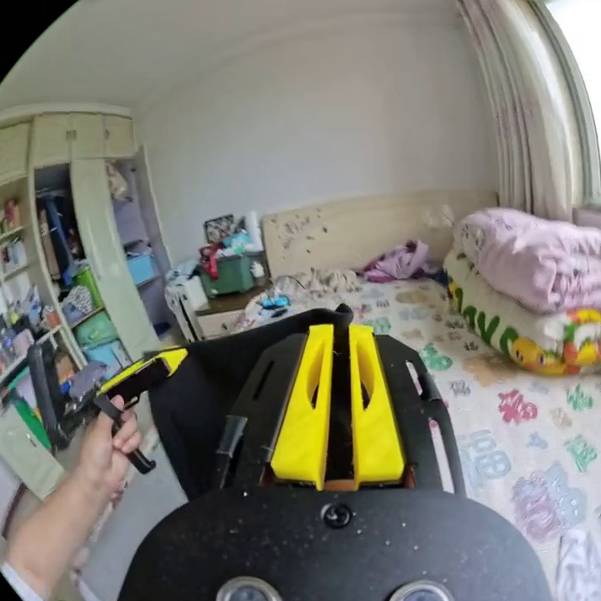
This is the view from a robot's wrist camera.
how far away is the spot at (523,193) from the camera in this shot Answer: Roughly 1138 mm from the viewpoint.
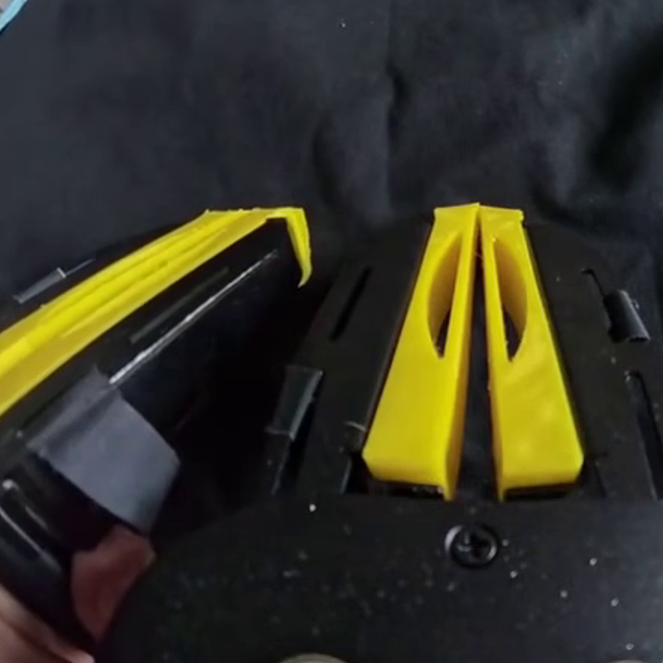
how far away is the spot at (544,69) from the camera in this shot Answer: Roughly 180 mm from the viewpoint.
